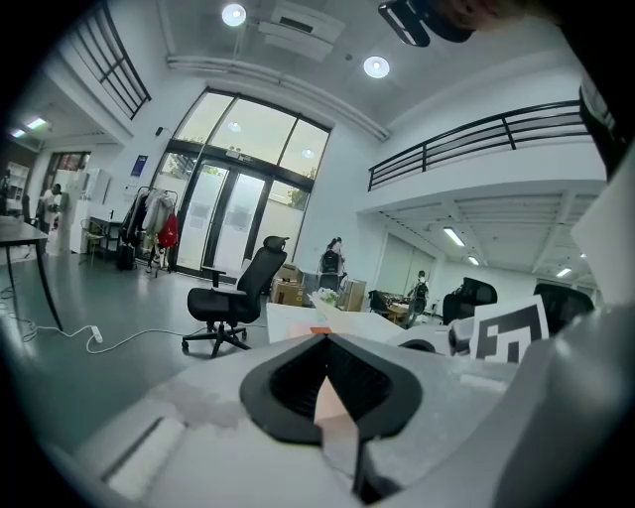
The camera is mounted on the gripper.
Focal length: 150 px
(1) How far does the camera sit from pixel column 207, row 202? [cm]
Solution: 240.3 cm
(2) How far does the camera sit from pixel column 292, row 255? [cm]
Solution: 317.1 cm
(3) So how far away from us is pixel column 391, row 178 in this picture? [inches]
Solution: 106.6 in
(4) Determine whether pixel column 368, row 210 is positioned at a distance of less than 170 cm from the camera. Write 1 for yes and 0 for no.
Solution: 0
